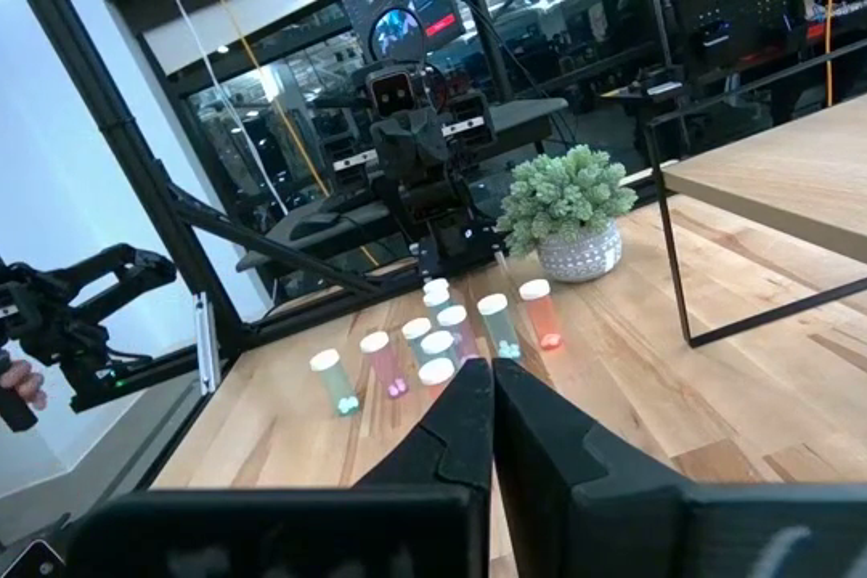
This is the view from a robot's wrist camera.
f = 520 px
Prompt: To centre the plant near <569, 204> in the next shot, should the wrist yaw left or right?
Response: Right

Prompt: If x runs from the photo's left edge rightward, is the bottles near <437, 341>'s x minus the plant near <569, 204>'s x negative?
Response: Yes

